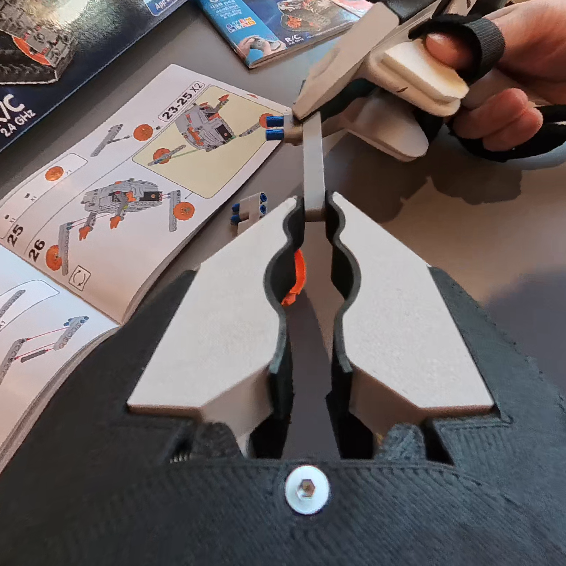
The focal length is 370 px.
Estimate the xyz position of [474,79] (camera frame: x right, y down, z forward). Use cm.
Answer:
(9.1, -9.7, 15.6)

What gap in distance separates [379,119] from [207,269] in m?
0.135

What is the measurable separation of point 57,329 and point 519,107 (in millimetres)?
256

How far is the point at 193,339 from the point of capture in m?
0.081

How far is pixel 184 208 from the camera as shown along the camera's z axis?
23.3 cm

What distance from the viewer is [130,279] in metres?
0.215

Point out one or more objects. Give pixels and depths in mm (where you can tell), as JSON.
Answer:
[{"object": "dark table", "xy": [498, 268], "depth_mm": 201}, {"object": "orange gear wheel", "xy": [301, 273]}, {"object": "open instruction booklet", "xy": [20, 268], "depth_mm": 230}, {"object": "thin grey beam", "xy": [314, 167], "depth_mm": 139}]

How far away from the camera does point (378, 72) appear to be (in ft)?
0.493

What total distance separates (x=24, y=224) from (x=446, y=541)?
271 millimetres

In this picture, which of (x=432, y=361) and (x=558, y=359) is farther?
(x=558, y=359)

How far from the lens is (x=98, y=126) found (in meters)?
0.279

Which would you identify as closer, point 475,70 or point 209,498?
point 209,498

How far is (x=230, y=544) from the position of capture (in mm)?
51

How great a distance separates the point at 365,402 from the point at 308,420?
12.2 cm

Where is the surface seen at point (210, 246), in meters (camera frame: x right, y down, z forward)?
(-0.043, -0.025, 0.230)

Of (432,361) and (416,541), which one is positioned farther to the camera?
(432,361)

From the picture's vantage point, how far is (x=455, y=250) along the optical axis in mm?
209

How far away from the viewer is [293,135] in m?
0.151
